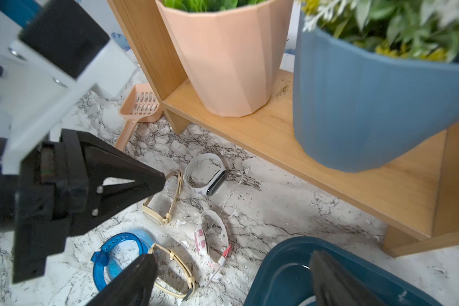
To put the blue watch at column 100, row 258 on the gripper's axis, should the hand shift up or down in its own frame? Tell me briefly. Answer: The gripper should go down.
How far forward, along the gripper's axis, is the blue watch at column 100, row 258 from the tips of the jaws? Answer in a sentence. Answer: For the fingertips to be even with the blue watch at column 100, row 258, the arm must advance 3.7 inches.
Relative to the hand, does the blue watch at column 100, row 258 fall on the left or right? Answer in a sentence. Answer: The blue watch at column 100, row 258 is positioned to the gripper's left.
